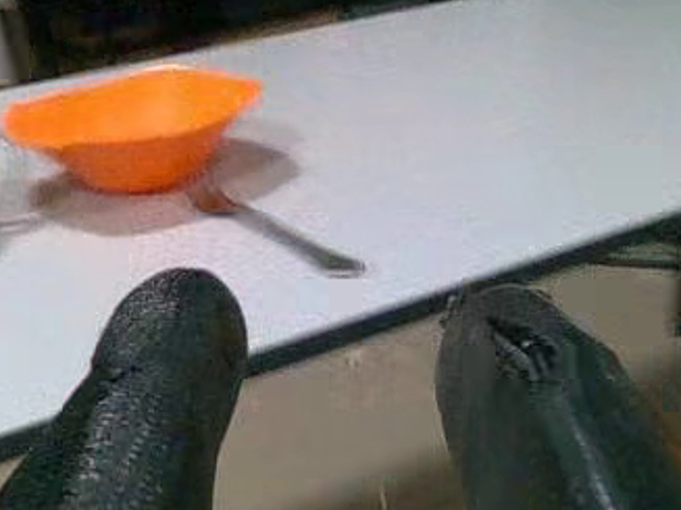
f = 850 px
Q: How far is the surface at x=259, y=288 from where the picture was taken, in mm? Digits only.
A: 441
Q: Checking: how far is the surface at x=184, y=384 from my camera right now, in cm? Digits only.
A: 7.3
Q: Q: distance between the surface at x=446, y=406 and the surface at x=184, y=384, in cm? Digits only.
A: 3.6
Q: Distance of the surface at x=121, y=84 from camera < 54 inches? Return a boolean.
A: true
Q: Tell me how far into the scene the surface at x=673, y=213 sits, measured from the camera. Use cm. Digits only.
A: 49.4
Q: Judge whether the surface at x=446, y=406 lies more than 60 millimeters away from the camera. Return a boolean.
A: true
